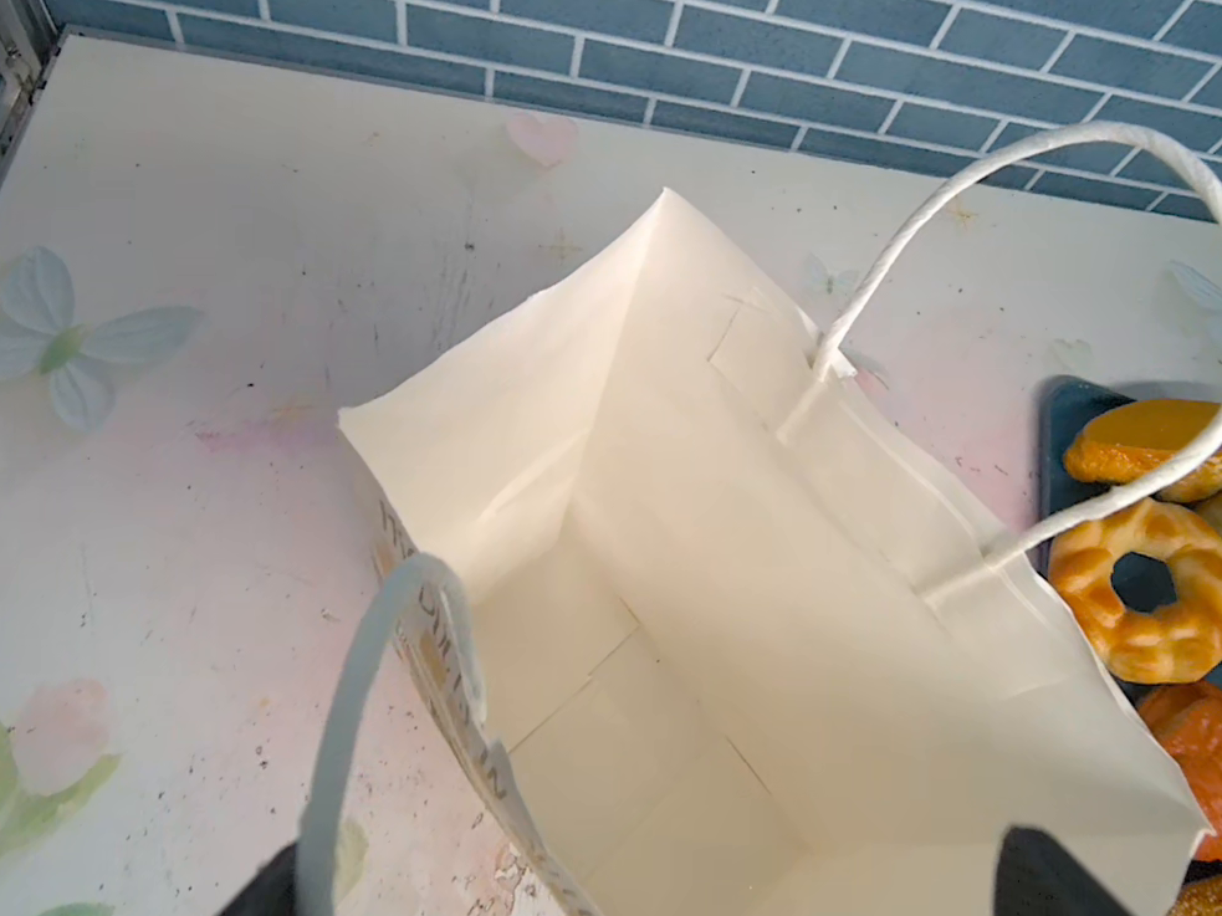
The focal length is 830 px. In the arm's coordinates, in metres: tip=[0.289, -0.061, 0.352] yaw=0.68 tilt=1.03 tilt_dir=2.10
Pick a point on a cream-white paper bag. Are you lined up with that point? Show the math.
Cream-white paper bag: pixel (705, 709)
Going straight down, the gripper lands at: (468, 914)
Gap right in the picture ≈ 0.109 m
Gap up in the picture ≈ 0.084 m
Picture right, in the arm's axes = (cos(yaw), sin(yaw)) = (cos(0.68), sin(0.68)) = (0.778, 0.629)
Picture up, in the arm's axes = (-sin(yaw), cos(yaw)) = (-0.629, 0.778)
Move = gap right × picture right + gap up × picture up = 0.109 × (0.778, 0.629) + 0.084 × (-0.629, 0.778) = (0.032, 0.134) m
Target = tip + move = (0.289, -0.061) + (0.032, 0.134) = (0.321, 0.073) m
Distance to move = √(0.032² + 0.134²) = 0.138 m
Lined up (within 0.02 m)? 0.138 ≥ 0.02, so no
